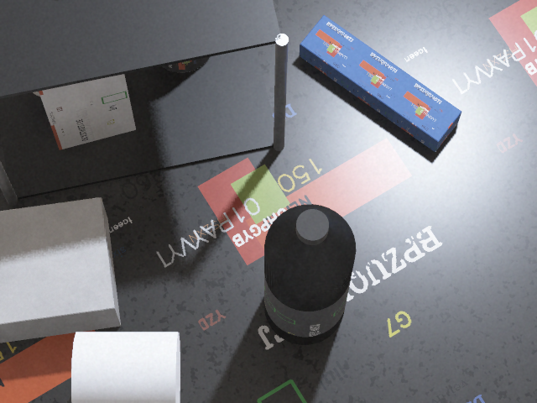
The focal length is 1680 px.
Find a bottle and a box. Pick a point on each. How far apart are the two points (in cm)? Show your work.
Bottle: pixel (307, 273), depth: about 158.1 cm
Box: pixel (379, 83), depth: about 187.2 cm
Gap in the image plane: about 21.7 cm
Depth gap = 187.2 - 158.1 = 29.1 cm
Straight-line distance = sqrt(gap in the image plane^2 + depth gap^2) = sqrt(21.7^2 + 29.1^2) = 36.3 cm
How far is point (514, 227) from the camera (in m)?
1.862
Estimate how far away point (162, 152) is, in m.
1.880
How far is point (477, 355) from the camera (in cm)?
181.9
